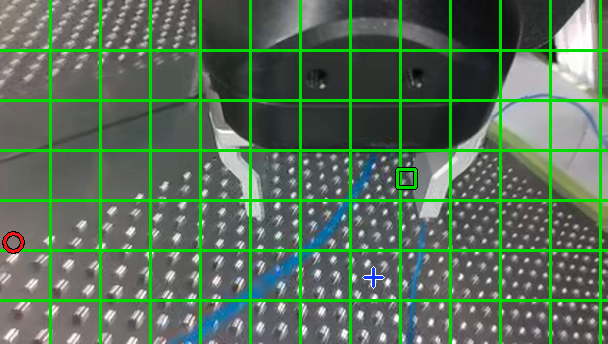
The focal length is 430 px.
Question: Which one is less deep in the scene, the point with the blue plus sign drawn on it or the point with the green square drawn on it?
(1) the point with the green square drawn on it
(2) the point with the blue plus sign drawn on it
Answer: 2

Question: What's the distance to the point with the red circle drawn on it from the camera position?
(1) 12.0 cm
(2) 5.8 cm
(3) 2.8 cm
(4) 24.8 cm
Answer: 4

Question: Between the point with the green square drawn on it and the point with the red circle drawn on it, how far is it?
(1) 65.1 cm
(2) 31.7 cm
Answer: 2

